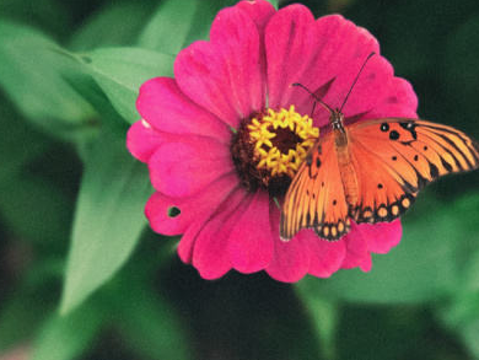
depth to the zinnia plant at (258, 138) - 7.9 inches
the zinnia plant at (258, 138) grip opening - 2.6 inches
